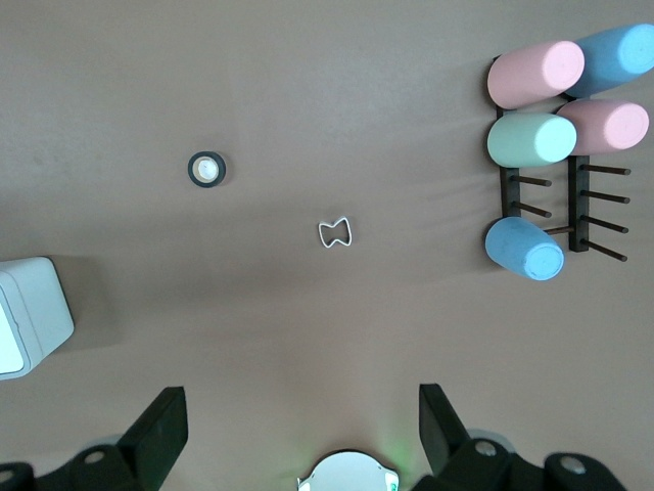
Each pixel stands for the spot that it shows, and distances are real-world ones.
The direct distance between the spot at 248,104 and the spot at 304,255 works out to 24 cm.
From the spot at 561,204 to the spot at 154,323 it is 69 cm.
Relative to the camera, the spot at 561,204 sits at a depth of 61 cm.
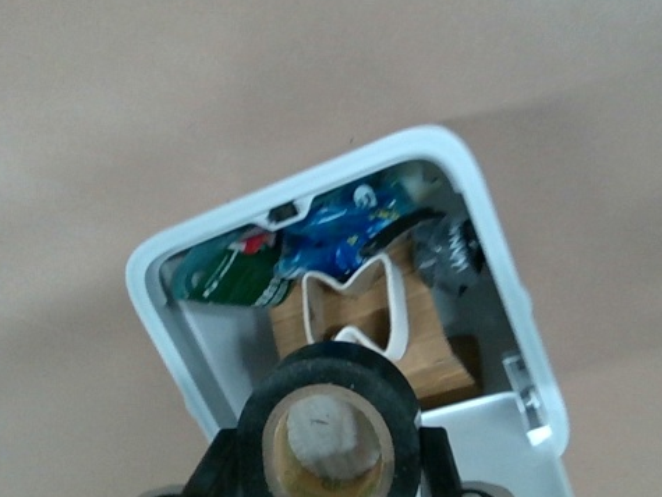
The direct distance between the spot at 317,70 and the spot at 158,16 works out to 10 cm.
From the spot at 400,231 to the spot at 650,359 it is 20 cm.
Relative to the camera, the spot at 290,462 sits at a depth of 15 cm.
